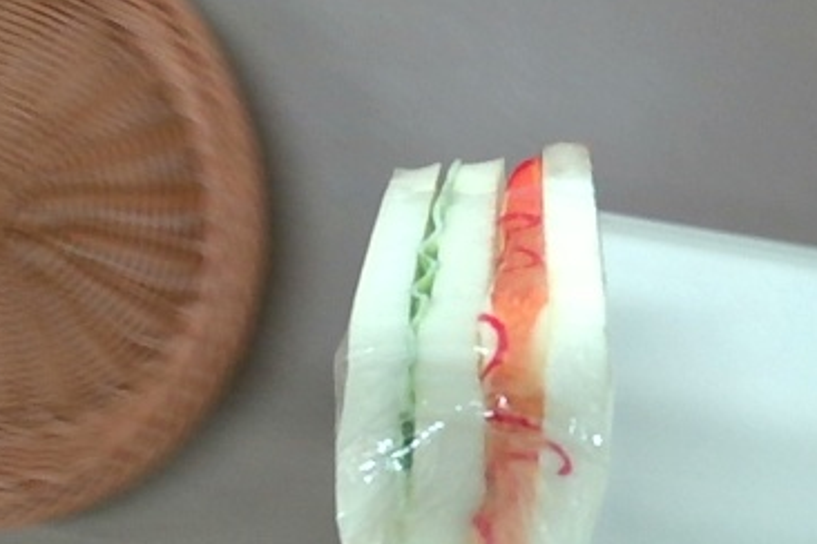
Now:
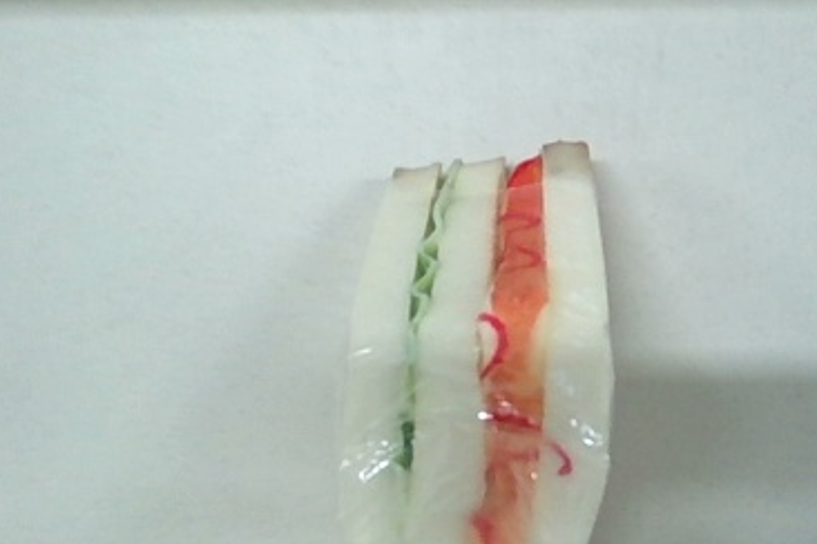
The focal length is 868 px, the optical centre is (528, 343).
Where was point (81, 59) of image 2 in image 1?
[702, 266]
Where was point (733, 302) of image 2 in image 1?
out of view
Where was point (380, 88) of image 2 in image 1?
out of view
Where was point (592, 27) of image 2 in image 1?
out of view
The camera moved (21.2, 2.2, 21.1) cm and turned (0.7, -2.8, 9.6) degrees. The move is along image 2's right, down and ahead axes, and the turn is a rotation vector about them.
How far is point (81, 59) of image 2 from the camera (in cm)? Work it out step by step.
Match in image 1: (702, 266)
Lens distortion: small
Corrected for the turn = (702, 266) rotated by (-0.7, 2.8, -9.6) degrees = (732, 244)
Shift in x = 732 - 81 = 651 px
Pixels from centre = 732 - 528 = 204 px
Depth = (focal length × move right - pixels from centre × move ahead) / shift = (868 × 21.2 - 204 × 21.1) / 651 = (18401.6 - 4304.4) / 651 = 14097.2 / 651 = 21.7 cm
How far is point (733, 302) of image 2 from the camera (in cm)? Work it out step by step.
Match in image 1: out of view, so can't triangulate
Estimated depth ≈ 22.0 cm
